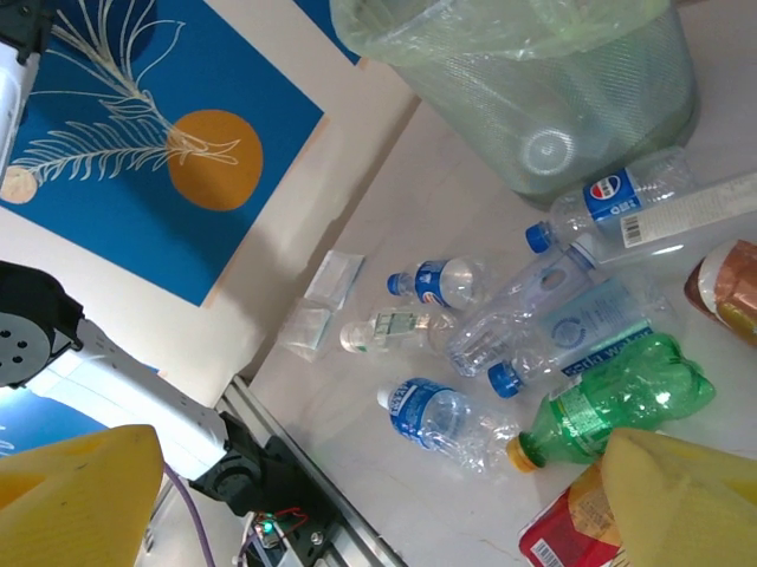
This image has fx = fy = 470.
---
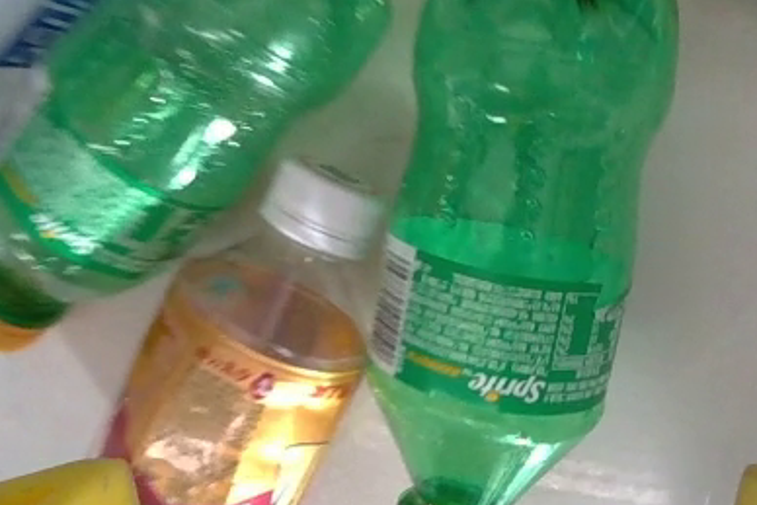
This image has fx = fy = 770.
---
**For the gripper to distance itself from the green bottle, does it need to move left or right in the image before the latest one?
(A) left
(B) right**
A

